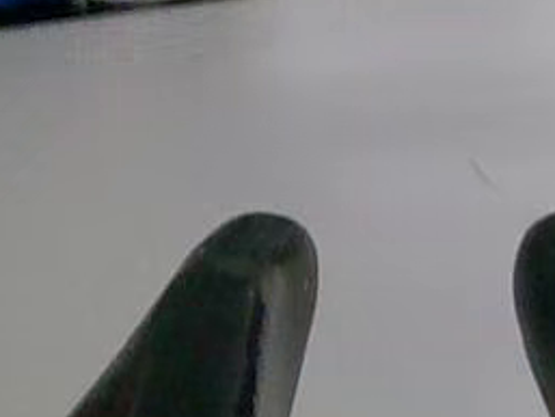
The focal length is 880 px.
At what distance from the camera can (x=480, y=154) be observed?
47.8 cm

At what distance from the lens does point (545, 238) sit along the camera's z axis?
0.306ft

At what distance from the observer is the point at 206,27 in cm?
77.4

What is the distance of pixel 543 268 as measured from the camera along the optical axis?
0.300ft

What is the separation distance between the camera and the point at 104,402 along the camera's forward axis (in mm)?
71

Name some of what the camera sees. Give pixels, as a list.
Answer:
- bare tabletop (296,126)

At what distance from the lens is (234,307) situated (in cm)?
7.8
